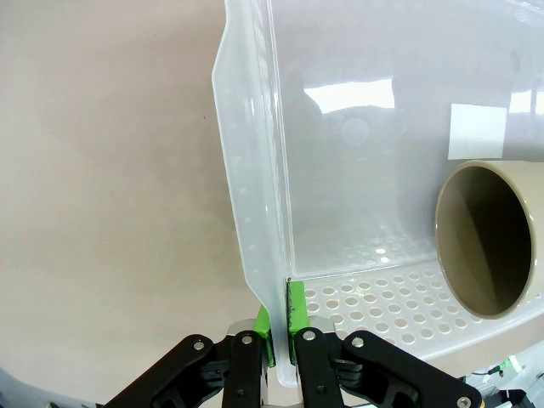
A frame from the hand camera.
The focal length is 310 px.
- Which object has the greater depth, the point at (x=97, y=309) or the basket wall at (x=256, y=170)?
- The point at (x=97, y=309) is further away.
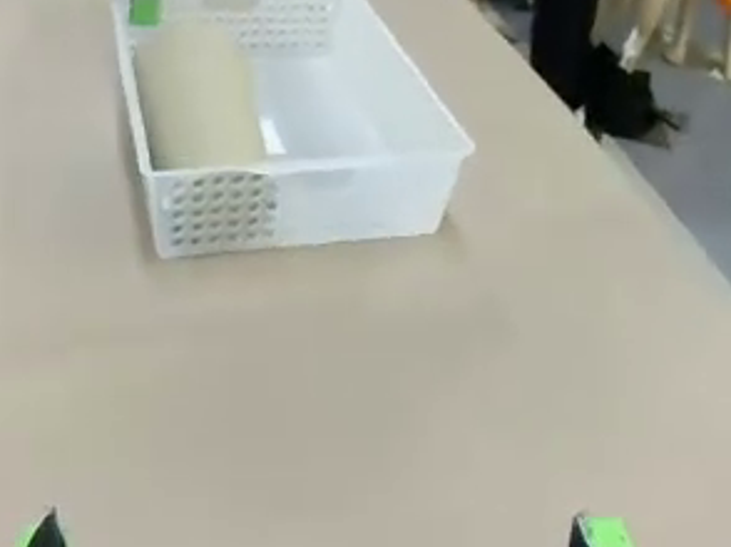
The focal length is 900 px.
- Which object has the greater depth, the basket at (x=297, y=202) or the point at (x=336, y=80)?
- The point at (x=336, y=80) is further away.
